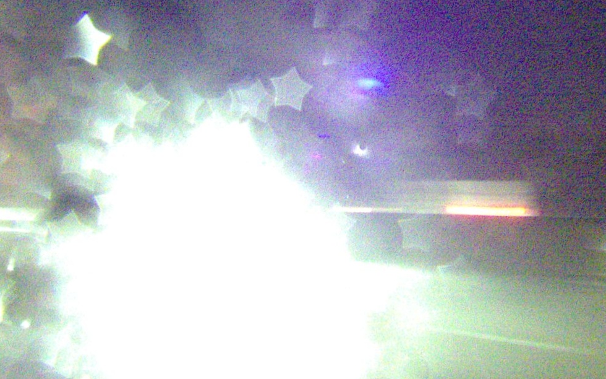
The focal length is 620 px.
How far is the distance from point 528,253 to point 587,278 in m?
1.00

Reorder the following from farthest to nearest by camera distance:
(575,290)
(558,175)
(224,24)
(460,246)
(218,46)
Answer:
(558,175) → (460,246) → (575,290) → (218,46) → (224,24)

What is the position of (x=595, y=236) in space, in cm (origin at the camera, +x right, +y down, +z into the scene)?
(462, 72, 989)

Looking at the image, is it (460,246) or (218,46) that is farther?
(460,246)

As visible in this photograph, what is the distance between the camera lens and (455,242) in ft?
37.3

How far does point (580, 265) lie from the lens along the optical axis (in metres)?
9.93

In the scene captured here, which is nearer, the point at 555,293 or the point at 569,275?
the point at 555,293

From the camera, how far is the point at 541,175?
19341mm

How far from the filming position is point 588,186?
10.1m

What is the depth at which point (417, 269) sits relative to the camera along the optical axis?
11.4 metres

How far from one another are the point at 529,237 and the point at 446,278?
1.60m

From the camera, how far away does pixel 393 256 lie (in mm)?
11914

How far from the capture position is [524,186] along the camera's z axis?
1963 cm

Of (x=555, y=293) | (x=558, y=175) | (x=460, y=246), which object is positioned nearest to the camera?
(x=555, y=293)

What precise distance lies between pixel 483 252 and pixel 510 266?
20.1 inches

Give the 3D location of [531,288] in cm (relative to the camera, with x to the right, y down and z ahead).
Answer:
(362, 153, 991)

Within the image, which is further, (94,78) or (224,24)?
(94,78)

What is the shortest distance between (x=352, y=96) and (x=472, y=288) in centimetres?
3520

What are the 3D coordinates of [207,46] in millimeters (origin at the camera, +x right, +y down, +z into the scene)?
(-405, -587, 2597)

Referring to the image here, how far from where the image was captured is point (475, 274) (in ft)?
34.2

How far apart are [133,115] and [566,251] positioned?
898 cm

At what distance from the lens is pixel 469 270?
35.6 ft

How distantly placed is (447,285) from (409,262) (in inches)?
77.7
